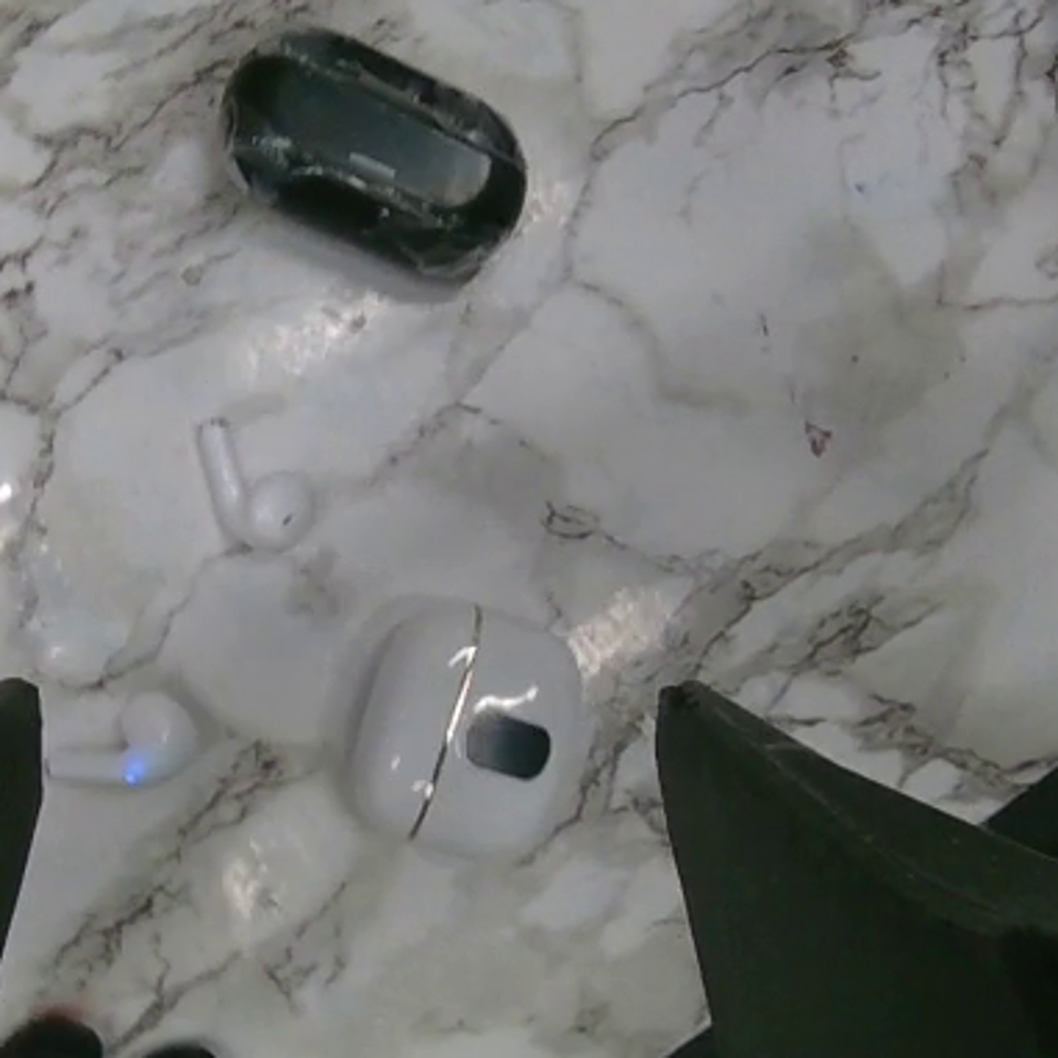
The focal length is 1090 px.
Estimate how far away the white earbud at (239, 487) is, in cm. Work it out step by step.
Actual span ≈ 2.8 cm
Edges: (200, 459), (304, 533)
Span in pixels = √((304 − 200)² + (533 − 459)²) = 128 px
Distance = focal length × actual span / span in pixels = 1090 × 2.8 / 128 = 23.8 cm
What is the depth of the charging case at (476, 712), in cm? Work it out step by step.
Actual span ≈ 5.1 cm
Edges: (438, 847), (504, 615)
Span in pixels = √((504 − 438)² + (847 − 615)²) = 241 px
Distance = focal length × actual span / span in pixels = 1090 × 5.1 / 241 = 23.1 cm
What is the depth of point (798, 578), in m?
0.268
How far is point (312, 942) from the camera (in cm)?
24.4
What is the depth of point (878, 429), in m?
0.272
